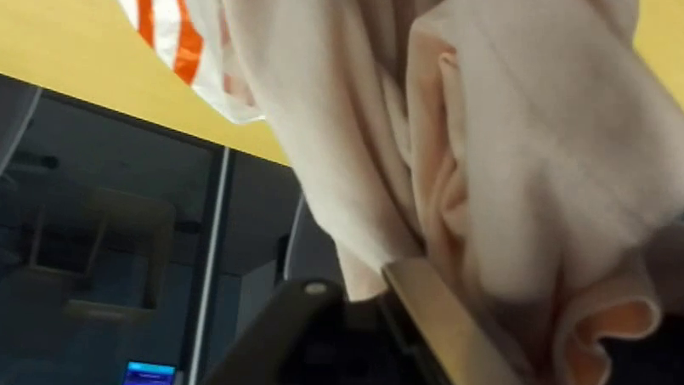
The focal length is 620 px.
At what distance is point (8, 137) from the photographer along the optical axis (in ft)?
3.249

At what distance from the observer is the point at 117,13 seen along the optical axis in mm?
779

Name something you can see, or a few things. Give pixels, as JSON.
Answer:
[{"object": "bunched peach t-shirt", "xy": [438, 76]}]

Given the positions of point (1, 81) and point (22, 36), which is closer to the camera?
point (22, 36)

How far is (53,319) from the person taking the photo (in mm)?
4019

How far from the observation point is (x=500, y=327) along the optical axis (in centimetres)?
12.4

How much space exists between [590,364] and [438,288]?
3.5cm

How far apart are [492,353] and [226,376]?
0.041 m

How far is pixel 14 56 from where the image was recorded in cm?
87.3

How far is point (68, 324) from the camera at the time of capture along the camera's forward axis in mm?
4058

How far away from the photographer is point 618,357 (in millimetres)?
133

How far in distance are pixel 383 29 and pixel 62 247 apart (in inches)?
162.40

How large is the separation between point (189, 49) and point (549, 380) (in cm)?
46.8

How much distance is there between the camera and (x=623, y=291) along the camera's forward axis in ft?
0.381

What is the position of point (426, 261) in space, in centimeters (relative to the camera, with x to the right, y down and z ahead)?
(1.8, 1.5, 13.3)

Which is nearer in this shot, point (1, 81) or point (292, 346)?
point (292, 346)

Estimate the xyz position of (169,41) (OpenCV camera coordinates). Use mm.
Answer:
(-144, -127, 534)

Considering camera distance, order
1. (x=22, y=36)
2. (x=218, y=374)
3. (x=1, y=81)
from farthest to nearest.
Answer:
(x=1, y=81)
(x=22, y=36)
(x=218, y=374)
